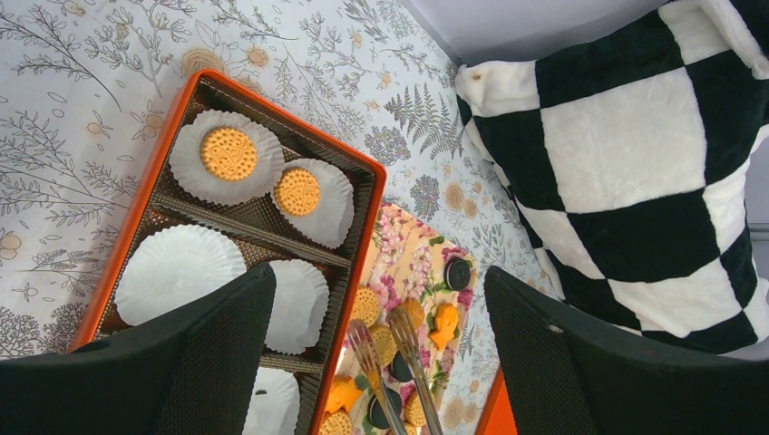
- Compared with the right side of the image, does the left side show less or more of the round tan cookie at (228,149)?
- more
- The round tan cookie would end up on which side, left or right, if the picture were turned through 180°?
- right
